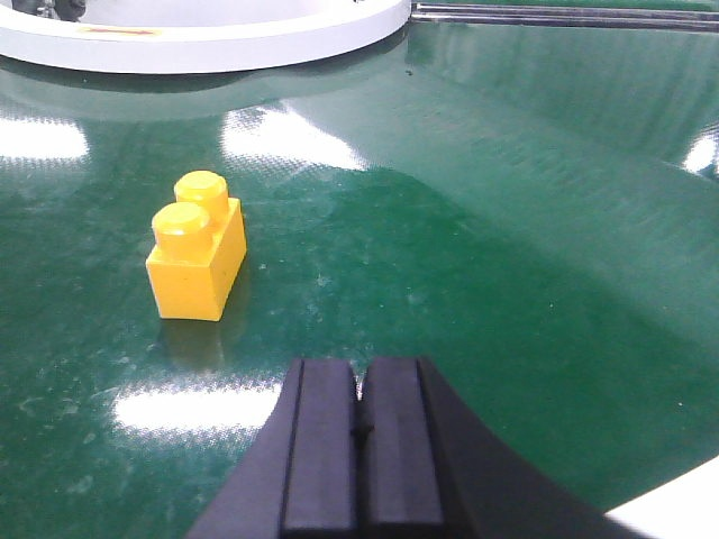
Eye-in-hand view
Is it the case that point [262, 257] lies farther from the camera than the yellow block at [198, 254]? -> Yes
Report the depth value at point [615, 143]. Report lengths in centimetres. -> Roughly 46.3 cm.
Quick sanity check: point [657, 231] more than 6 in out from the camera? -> Yes
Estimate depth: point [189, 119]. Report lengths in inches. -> Looks like 18.5 in.
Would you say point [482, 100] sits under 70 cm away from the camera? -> Yes
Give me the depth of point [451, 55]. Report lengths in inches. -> About 24.6 in.
